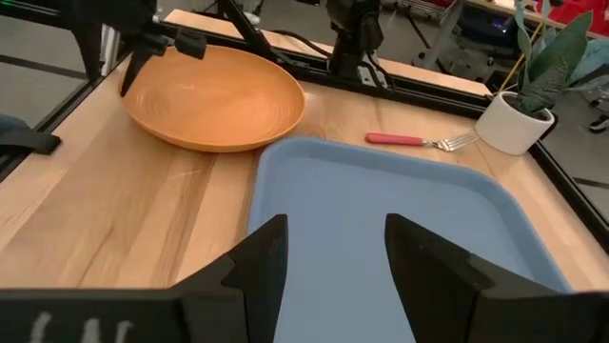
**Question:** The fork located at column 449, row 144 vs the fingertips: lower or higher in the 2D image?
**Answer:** Higher.

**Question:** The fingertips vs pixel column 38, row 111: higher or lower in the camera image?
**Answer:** Lower.

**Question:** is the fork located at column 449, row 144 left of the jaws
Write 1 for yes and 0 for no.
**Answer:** 0

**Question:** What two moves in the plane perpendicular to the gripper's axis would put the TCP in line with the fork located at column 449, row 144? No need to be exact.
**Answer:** Right by 22 cm and down by 7 cm.

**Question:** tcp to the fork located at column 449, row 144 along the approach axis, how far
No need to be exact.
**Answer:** 38 cm.

